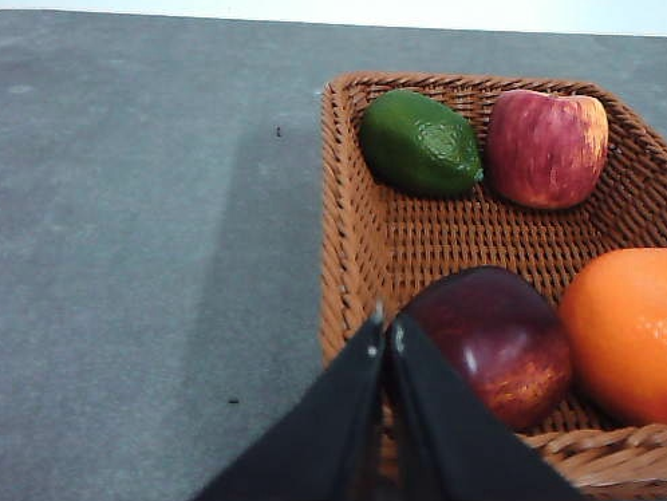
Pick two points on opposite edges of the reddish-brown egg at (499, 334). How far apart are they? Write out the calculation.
Physical span ~ 5.7 cm
Opposite edges: (449, 276), (558, 401)
Span in pixels = sqrt((558 - 449)**2 + (401 - 276)**2) = 166 px
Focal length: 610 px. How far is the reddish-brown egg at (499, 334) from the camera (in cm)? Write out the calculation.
Depth = focal length * physical span / span in pixels = 610 * 5.7 / 166 = 20.9 cm
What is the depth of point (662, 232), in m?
0.32
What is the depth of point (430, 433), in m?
0.08
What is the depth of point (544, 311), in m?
0.22
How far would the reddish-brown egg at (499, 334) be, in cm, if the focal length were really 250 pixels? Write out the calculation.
Depth = focal length * physical span / span in pixels = 250 * 5.7 / 166 = 8.6 cm
